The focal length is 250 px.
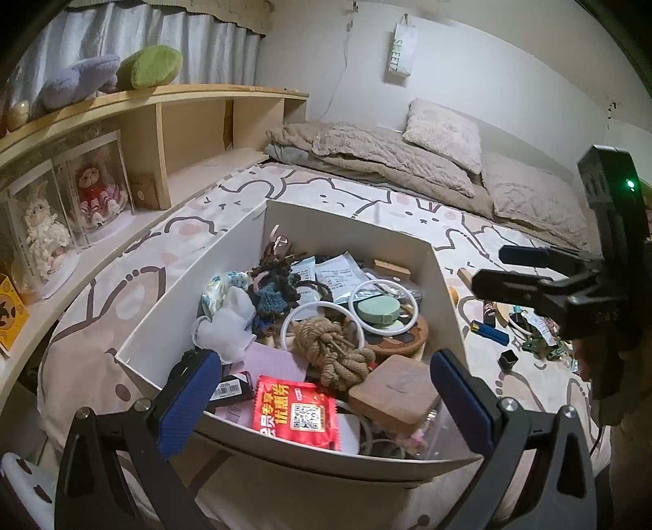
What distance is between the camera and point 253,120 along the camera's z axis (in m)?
0.93

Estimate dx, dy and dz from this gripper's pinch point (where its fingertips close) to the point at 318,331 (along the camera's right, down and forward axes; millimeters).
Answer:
(-3, 8, 75)

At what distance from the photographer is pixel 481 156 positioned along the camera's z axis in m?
0.97

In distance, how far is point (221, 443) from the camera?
15.8cm

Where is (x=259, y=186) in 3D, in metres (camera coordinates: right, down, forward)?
(-0.189, -0.275, 0.693)

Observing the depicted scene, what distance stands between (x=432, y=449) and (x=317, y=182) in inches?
31.21

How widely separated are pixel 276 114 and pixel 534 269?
1147mm

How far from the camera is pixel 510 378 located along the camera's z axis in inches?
11.36

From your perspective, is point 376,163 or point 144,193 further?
point 376,163

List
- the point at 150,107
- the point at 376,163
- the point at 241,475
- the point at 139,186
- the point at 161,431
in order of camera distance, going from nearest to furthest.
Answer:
the point at 161,431, the point at 241,475, the point at 150,107, the point at 139,186, the point at 376,163

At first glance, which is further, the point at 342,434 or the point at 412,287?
the point at 412,287

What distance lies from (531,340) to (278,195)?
0.70 meters

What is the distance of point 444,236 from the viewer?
2.083 ft

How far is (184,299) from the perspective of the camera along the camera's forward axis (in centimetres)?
20.6

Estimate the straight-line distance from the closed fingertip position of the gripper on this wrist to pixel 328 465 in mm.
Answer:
90

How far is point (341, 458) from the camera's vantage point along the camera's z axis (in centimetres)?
11.7

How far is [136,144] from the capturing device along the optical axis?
363mm

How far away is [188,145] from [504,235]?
1201mm

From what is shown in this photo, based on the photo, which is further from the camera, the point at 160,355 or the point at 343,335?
the point at 343,335

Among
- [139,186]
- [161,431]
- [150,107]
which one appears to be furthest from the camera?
[139,186]

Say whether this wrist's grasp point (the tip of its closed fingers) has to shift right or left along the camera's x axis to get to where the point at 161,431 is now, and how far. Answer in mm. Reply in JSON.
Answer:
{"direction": "left", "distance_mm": 50}

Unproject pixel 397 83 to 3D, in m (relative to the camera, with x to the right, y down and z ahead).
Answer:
(0.381, -1.013, 0.959)

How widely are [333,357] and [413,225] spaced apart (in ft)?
1.86

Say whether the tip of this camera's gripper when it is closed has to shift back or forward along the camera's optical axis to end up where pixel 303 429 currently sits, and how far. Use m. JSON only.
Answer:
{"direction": "forward", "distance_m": 0.033}

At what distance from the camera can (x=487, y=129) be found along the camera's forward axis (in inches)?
37.72

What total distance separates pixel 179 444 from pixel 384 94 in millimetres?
1446

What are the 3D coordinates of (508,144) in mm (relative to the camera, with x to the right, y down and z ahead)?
(1038, -754, 961)
